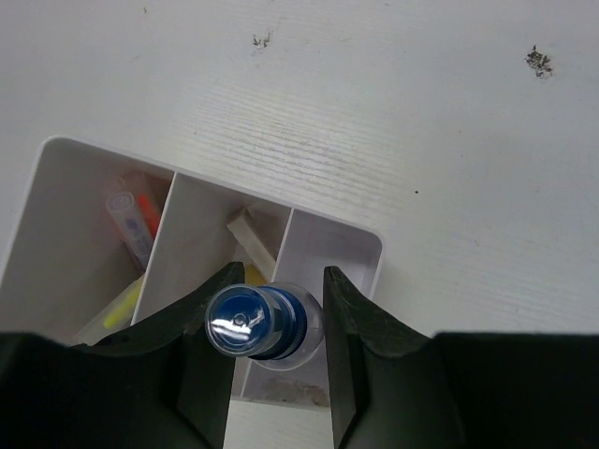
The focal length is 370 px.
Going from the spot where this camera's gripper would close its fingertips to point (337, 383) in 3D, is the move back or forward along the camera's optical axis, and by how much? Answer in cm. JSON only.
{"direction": "back", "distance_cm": 5.6}

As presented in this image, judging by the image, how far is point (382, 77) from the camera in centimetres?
26.1

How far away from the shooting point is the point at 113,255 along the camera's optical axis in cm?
19.8

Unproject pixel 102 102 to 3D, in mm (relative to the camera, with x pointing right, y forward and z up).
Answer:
(-154, 289, 102)

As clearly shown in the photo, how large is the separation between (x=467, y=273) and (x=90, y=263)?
22.7 cm

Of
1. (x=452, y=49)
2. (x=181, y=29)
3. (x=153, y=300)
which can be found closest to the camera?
(x=153, y=300)

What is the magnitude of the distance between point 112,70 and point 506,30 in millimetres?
297

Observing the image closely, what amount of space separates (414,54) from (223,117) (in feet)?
0.48

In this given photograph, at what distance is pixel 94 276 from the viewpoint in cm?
18.6

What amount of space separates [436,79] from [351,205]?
107 mm

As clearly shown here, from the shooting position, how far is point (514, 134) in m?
0.25

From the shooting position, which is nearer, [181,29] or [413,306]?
[413,306]

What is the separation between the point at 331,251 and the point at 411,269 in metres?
0.06

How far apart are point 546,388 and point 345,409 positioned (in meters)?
0.06

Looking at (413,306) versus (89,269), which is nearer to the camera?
(89,269)

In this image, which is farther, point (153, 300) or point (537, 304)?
point (537, 304)

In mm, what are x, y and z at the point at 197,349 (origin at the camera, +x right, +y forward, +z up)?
(-21, 79, -26)

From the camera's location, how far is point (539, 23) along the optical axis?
249 mm

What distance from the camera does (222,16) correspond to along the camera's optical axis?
0.28 metres

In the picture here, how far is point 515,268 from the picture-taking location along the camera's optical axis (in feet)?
0.78

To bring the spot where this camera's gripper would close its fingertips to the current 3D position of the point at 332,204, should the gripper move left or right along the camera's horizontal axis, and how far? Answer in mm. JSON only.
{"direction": "right", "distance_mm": 32}

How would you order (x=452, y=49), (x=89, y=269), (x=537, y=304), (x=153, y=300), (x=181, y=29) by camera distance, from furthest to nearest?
(x=181, y=29), (x=452, y=49), (x=537, y=304), (x=89, y=269), (x=153, y=300)

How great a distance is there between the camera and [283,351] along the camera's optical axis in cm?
10.7

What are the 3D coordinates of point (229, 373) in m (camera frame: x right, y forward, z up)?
(-0.021, 0.117, -0.046)

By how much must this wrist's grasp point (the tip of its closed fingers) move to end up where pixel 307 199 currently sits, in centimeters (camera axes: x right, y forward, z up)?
(1.4, 11.2, 3.9)

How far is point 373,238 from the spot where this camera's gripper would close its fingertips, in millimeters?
59

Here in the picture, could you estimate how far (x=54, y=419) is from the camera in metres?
0.04
